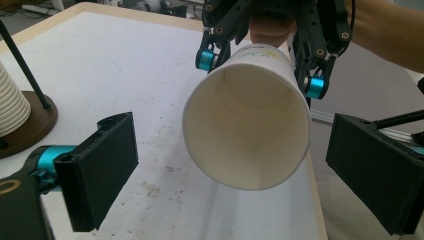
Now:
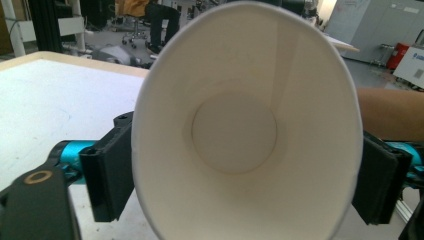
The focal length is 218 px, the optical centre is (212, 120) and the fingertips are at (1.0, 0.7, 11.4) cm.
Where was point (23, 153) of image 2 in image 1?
[92, 100]
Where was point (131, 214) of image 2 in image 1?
[179, 150]
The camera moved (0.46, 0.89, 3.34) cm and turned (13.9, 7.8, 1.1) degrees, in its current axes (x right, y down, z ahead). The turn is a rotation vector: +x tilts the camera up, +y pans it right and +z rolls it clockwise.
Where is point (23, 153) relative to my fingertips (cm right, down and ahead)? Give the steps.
Same point in image 1: (92, 100)
Lens distortion: small
Without the rotation = (92, 100) rotated by (-13.9, -7.8, -1.1) degrees = (49, 157)
Parallax in x = 49 - 23 = 26 px
Pixels from centre = 49 - 212 = -163 px
Depth = (focal length × move right - pixels from centre × move ahead) / parallax = (218 × 0.46 - (-163) × 3.34) / 26 = (100.28 - (-544.42)) / 26 = 644.7 / 26 = 24.8 cm
Right of the camera ≈ -21.7 cm
Down from the camera ≈ 3.9 cm
From the fingertips = (right, down, depth) - fingertips = (-21.7, 3.9, 24.8) - (1.0, 0.7, 11.4) = (-22.7, 3.2, 13.4) cm
Would the fingertips close on that exact spot? no
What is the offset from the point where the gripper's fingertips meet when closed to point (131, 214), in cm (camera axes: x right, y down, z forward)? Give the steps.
Same point in image 1: (179, 150)
Lens distortion: small, but the shift is too small to rely on once the turn is undone
Depth by eye ≈ 20.9 cm
Right of the camera = (x - centre x) × depth / focal length = (131 - 212) × 20.9 / 218 = -7.8 cm
Down from the camera = (y - centre y) × depth / focal length = (214 - 120) × 20.9 / 218 = 9.0 cm
From the fingertips = (right, down, depth) - fingertips = (-7.8, 9.0, 20.9) - (1.0, 0.7, 11.4) = (-8.8, 8.3, 9.5) cm
Would the fingertips close on that exact spot? no
